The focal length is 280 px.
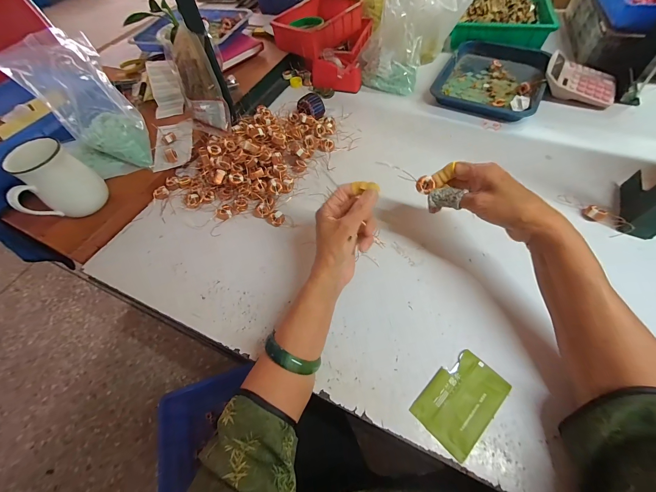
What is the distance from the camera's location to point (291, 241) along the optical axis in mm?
460

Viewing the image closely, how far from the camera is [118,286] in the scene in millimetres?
427

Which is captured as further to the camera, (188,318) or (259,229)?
(259,229)

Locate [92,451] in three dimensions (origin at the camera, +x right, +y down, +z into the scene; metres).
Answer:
(-0.820, 0.717, 0.976)

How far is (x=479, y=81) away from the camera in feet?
2.164

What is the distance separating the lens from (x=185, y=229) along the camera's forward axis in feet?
1.570

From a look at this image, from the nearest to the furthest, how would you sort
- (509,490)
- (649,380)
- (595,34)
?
1. (649,380)
2. (509,490)
3. (595,34)

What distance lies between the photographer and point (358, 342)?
14.24 inches

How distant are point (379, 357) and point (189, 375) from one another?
3.364 ft

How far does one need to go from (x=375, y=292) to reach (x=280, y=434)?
205 millimetres

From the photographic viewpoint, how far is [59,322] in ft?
4.169

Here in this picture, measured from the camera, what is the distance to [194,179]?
527mm

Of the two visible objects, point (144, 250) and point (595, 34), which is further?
point (595, 34)

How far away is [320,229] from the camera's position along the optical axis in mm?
338

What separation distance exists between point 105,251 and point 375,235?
1.462 ft

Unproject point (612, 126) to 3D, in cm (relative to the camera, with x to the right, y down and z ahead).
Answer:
(58.2, -24.4, 57.3)

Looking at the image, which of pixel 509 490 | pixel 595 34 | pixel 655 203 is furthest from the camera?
pixel 595 34

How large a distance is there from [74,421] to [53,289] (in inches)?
27.73

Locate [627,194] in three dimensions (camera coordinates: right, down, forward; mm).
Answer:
(484, -83, 452)

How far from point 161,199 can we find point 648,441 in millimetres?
681

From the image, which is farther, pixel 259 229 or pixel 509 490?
pixel 259 229

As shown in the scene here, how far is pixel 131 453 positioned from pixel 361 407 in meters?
1.081

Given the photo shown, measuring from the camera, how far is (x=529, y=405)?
1.030 feet
